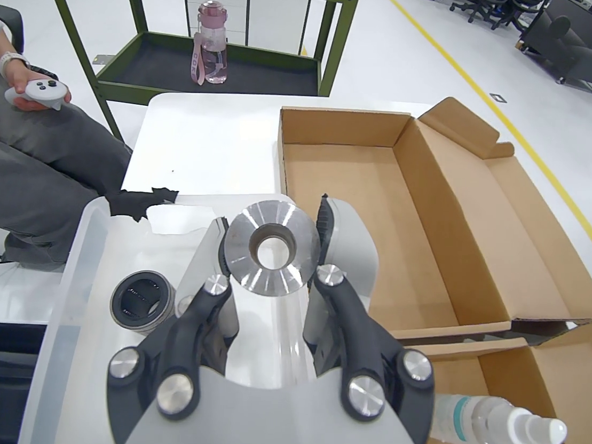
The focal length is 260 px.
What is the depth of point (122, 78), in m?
0.788
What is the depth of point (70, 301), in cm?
19.7
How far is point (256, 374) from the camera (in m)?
0.257
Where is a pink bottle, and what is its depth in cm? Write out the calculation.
Pixel: (208, 60)
Edges: (194, 42), (226, 42)
Apparent size = 226 − 194 = 32 px
True size ≈ 9.6 cm
Distance from the camera = focal length × true size ÷ apparent size = 260 × 9.6 ÷ 32 = 78.0 cm
